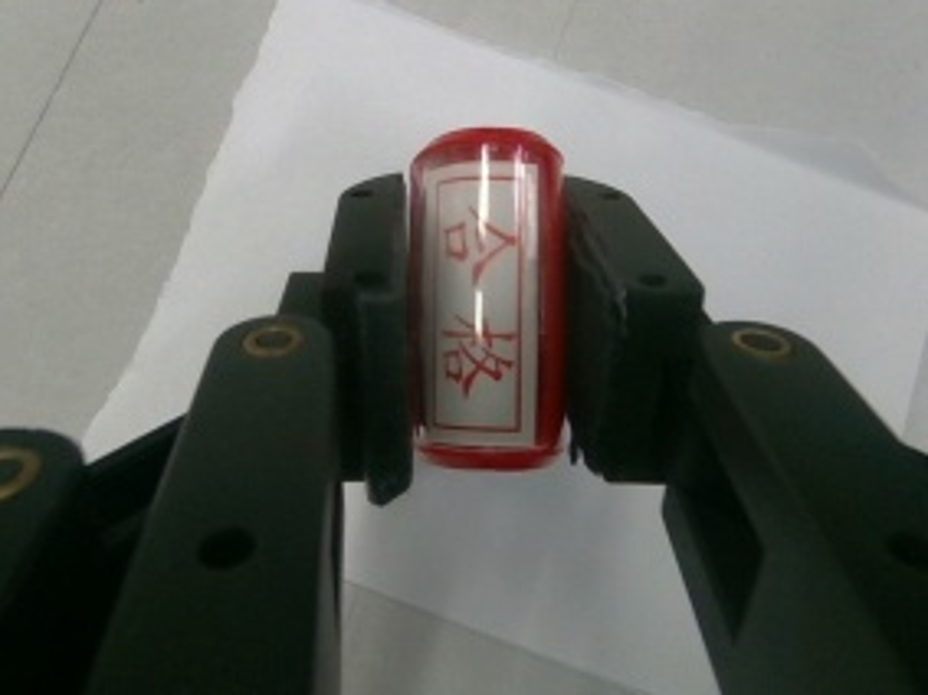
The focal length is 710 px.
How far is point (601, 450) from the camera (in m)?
0.090
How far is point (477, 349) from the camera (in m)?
0.099
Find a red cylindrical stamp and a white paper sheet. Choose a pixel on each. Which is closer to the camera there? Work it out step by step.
Red cylindrical stamp: at (483, 175), depth ≈ 10.1 cm
White paper sheet: at (529, 555), depth ≈ 13.1 cm
Depths: 10.1 < 13.1
Closer to the camera: red cylindrical stamp
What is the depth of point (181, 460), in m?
0.062
